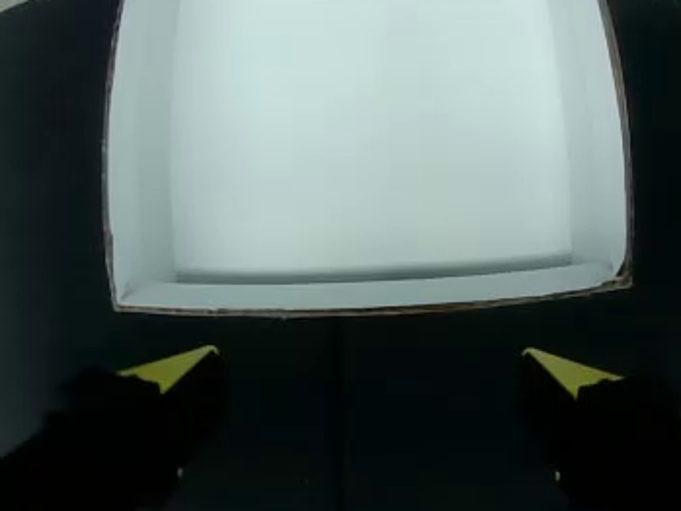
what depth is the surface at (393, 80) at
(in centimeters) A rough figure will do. About 33 cm.
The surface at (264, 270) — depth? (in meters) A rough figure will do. About 0.36 m.
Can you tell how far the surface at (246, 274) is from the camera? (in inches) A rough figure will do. About 14 in.
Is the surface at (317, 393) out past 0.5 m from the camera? No.
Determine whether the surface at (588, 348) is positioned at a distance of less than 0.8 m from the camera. Yes.
